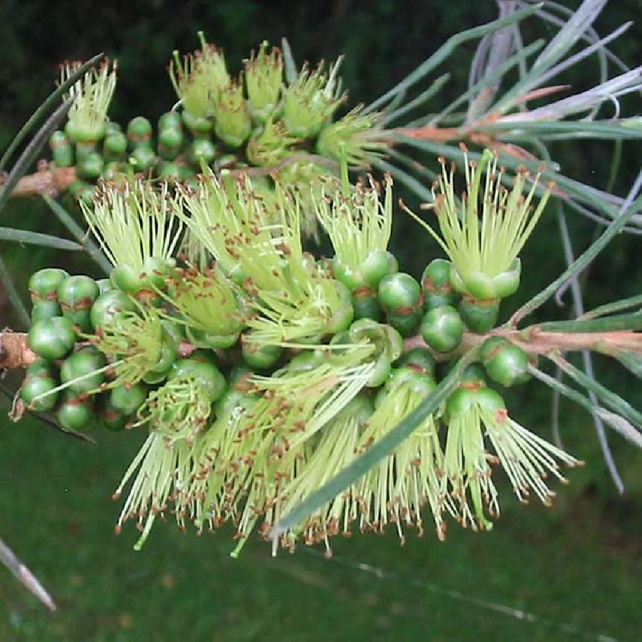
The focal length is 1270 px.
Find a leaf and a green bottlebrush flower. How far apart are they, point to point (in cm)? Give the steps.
Leaf: at (375, 449), depth ≈ 11.1 cm
Green bottlebrush flower: at (266, 260), depth ≈ 14.0 cm
Offset across the image ≈ 2.1 cm
Depth offset = 14.0 − 11.1 = 2.9 cm
Straight-line distance = √(offset across the image² + depth offset²) = √(2.1² + 2.9²) = 3.6 cm
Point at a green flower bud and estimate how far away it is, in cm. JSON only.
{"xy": [438, 285], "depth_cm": 14.0}
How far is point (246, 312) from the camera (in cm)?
14.0
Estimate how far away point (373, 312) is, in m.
0.141
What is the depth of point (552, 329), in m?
0.131
